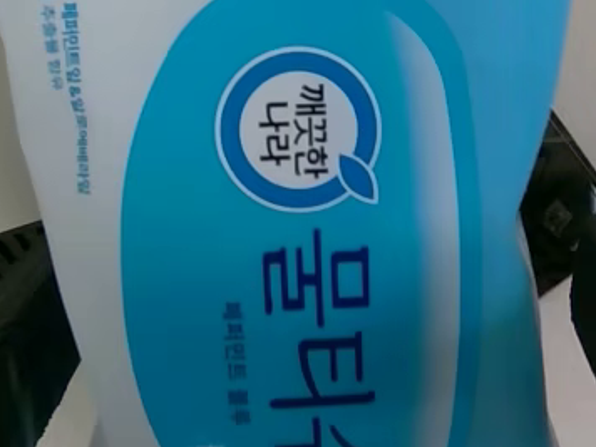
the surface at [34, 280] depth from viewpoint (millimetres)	100
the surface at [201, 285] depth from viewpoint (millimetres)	88
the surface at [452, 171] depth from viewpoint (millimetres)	85
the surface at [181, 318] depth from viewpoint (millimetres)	89
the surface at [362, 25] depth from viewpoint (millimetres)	80
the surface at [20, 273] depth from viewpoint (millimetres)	101
